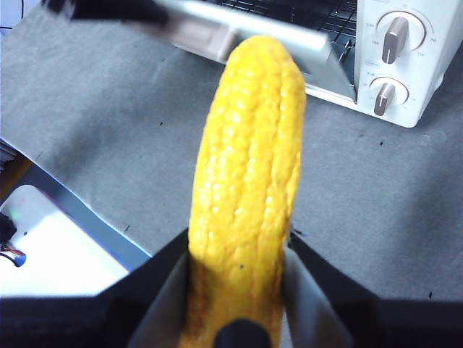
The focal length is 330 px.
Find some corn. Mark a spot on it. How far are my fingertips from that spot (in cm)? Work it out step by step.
Where the fingertips would meet: at (237, 236), depth ≈ 13.4 cm
Corn: at (249, 146), depth ≈ 10.2 cm
Ahead = object depth - fingertip depth = 10.2 - 13.4 = -3.2 cm
Right of the fingertips ≈ 0.4 cm
Down from the fingertips ≈ -3.4 cm
Total distance = sqrt(ahead^2 + right^2 + down^2) = sqrt((-3.2)^2 + 0.4^2 + (-3.4)^2) = 4.7 cm
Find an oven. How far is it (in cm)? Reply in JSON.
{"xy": [412, 72], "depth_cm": 28.0}
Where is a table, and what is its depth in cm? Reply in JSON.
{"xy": [108, 109], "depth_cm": 52.7}
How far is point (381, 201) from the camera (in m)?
0.355
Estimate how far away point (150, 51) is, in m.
0.556
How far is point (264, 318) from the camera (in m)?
0.106
